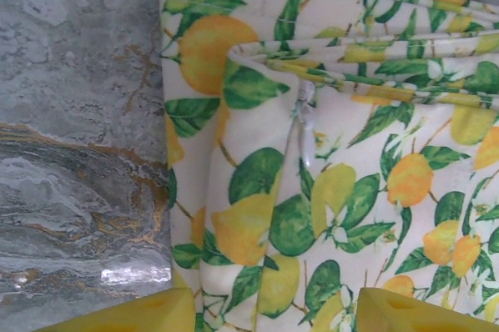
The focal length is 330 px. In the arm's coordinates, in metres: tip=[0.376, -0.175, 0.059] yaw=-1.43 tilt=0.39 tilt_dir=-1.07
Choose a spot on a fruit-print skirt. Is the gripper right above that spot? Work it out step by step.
Fruit-print skirt: at (349, 122)
Spot straight below the gripper: (263, 286)
Gap right in the image ≈ 0.032 m
Gap up in the image ≈ 0.048 m
Image right, in the arm's axes = (cos(yaw), sin(yaw)) = (cos(-1.43), sin(-1.43)) = (0.140, -0.990)
Image up, in the arm's axes = (-sin(yaw), cos(yaw)) = (0.990, 0.140)
Move = gap right × image right + gap up × image up = 0.032 × (0.140, -0.990) + 0.048 × (0.990, 0.140) = (0.052, -0.025) m
Goal = tip + move = (0.376, -0.175) + (0.052, -0.025) = (0.428, -0.200) m
Length of the move = √(0.052² + (-0.025)²) = 0.058 m
Lined up (within 0.02 m)? 0.058 ≥ 0.02, so no
